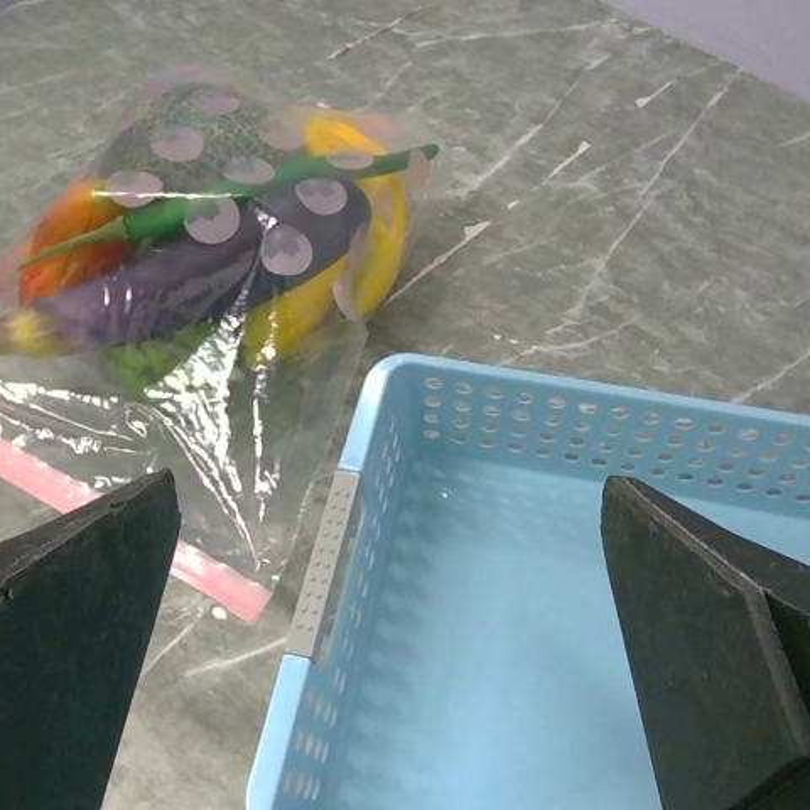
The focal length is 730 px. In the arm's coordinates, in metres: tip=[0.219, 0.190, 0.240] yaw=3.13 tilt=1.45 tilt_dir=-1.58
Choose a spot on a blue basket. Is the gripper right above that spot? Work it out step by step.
Blue basket: at (451, 701)
Going straight down, the gripper lands at: (421, 709)
Gap right in the image ≈ 0.014 m
Gap up in the image ≈ 0.003 m
Image right, in the arm's axes = (cos(yaw), sin(yaw)) = (cos(3.13), sin(3.13)) = (-1.000, 0.012)
Image up, in the arm's axes = (-sin(yaw), cos(yaw)) = (-0.012, -1.000)
Move = gap right × image right + gap up × image up = 0.014 × (-1.000, 0.012) + 0.003 × (-0.012, -1.000) = (-0.014, -0.003) m
Target = tip + move = (0.219, 0.190) + (-0.014, -0.003) = (0.205, 0.187) m
Distance to move = √((-0.014)² + (-0.003)²) = 0.014 m
Lined up (within 0.02 m)? 0.014 < 0.02, so yes
